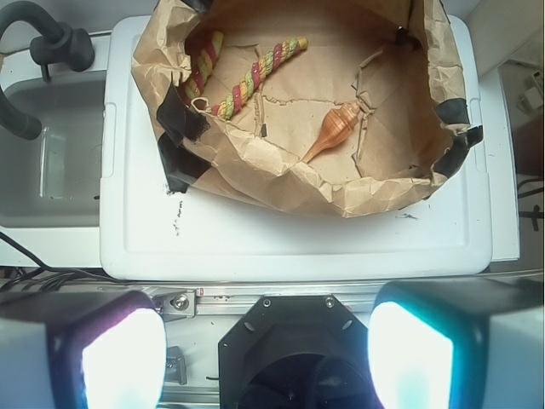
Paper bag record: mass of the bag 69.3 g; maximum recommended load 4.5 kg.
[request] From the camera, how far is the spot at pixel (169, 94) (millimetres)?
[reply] 185
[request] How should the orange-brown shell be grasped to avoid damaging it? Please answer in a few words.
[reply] Gently, around its wider end.
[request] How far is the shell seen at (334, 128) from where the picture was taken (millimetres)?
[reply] 278
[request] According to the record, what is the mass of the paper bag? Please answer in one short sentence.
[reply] The mass of the paper bag is 69.3 g.
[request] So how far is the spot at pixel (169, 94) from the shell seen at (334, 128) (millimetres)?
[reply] 164
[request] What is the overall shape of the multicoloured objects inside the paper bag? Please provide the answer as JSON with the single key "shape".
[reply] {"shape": "long, thin twisted stick"}
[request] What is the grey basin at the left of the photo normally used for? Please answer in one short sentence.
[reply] It is normally used for washing things and draining away the water.
